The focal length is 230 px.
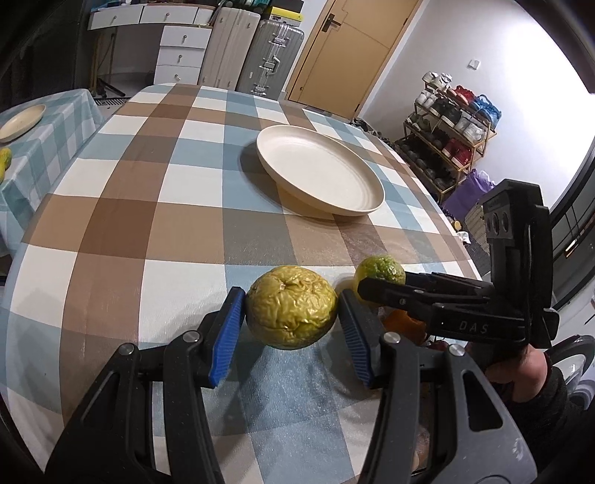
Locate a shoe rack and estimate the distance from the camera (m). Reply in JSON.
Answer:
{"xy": [446, 134], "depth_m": 1.360}

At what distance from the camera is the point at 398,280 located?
0.582 feet

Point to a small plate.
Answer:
(21, 121)

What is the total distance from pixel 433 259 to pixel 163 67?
6.081ft

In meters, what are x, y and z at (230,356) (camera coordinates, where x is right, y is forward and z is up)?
(-0.026, 0.084, -0.052)

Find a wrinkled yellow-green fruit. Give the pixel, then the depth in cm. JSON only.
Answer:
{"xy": [292, 311], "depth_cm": 10.2}

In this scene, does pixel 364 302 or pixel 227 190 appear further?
pixel 227 190

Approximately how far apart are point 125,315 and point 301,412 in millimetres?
138

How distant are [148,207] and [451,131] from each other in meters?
1.954

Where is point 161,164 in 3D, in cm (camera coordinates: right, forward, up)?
(-15.0, 22.4, 7.9)

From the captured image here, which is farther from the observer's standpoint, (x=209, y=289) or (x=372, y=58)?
(x=372, y=58)

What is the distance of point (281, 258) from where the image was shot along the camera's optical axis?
0.673 ft

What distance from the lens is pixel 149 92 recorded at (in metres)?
0.339

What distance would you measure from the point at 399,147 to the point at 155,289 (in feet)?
6.569

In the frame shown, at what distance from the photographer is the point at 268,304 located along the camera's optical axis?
105 millimetres

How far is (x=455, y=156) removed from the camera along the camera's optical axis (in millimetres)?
1259

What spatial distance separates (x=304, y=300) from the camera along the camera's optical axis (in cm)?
10.6

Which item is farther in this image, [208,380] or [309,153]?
[309,153]

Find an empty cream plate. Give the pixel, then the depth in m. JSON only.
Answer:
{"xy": [320, 171], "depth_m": 0.328}

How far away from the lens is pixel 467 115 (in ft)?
3.684

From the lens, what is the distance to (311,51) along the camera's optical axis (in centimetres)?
172.3
